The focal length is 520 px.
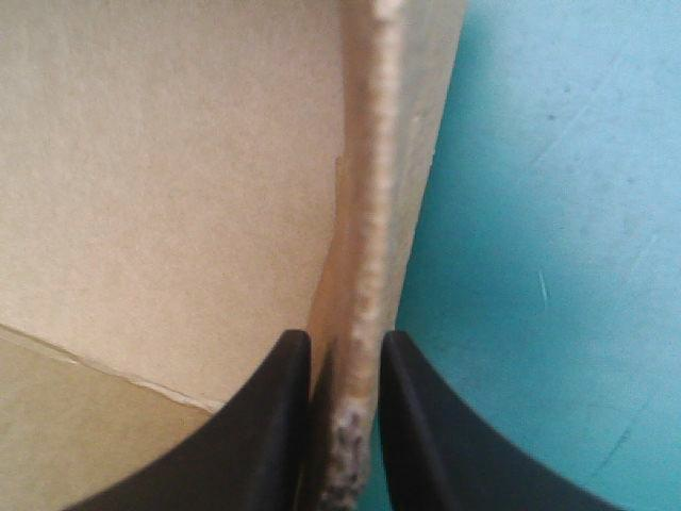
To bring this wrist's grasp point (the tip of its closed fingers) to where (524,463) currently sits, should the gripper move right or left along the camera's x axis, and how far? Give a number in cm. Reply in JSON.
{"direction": "right", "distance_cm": 2.3}

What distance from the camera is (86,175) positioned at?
0.685 ft

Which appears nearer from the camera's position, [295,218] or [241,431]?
[241,431]

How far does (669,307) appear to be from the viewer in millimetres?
165

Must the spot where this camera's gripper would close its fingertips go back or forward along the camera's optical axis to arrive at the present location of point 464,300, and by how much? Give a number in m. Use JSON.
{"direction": "forward", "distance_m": 0.061}

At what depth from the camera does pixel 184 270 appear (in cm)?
20.3

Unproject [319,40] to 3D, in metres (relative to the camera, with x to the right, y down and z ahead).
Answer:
(-0.007, -0.065, 0.181)

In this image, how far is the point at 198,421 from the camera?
20.0 centimetres

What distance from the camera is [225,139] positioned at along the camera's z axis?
0.194 m

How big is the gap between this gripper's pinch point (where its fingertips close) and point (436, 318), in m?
0.072

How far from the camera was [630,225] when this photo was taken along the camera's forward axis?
16.6cm

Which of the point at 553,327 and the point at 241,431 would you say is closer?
the point at 241,431

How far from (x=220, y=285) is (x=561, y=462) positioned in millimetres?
134

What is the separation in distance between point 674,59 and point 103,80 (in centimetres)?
19.5

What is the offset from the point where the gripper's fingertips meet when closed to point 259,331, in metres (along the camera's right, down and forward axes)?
(-0.031, 0.006, 0.074)

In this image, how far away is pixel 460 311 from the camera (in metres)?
0.184

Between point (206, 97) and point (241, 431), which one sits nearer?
point (241, 431)

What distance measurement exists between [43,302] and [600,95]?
0.734ft

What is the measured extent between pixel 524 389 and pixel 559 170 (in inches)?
2.93

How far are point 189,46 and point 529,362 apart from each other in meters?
0.164

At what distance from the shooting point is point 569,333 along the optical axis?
17.4cm

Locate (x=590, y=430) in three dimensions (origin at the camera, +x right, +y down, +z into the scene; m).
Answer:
(0.083, 0.066, 0.175)

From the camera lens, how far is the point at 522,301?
0.178 metres

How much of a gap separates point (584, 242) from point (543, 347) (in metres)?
0.038

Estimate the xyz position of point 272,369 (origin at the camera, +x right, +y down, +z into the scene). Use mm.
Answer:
(-12, 26, 97)
